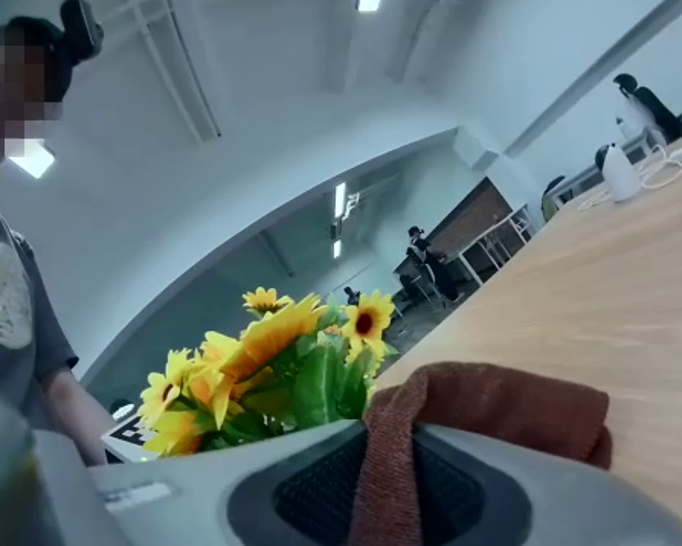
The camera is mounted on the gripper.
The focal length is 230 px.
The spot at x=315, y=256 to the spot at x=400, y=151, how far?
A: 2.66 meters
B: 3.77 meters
B: 3.77 meters
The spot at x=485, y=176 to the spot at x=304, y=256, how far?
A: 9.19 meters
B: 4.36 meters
B: 4.36 meters
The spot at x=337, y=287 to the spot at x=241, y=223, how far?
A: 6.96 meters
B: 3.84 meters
B: 3.84 meters
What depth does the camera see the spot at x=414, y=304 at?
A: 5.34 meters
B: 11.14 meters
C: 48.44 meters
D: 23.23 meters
A: 5.34 meters
